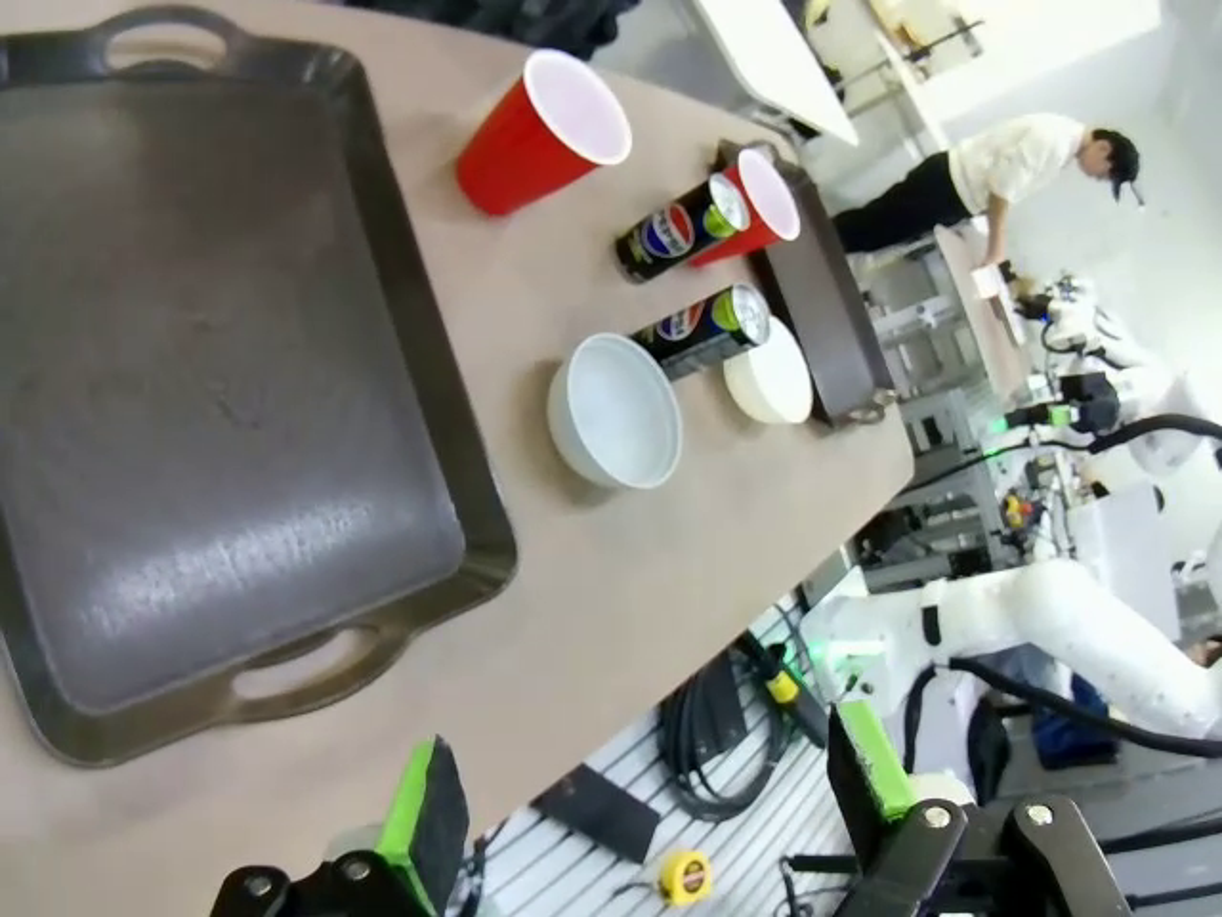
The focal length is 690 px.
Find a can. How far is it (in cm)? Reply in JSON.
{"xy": [701, 218], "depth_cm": 54.3}
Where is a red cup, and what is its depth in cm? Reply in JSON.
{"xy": [558, 125], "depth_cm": 44.3}
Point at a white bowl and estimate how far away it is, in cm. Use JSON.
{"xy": [613, 409], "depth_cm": 52.0}
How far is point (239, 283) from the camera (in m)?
0.34
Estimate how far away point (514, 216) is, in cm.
52.8
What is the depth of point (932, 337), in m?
2.61
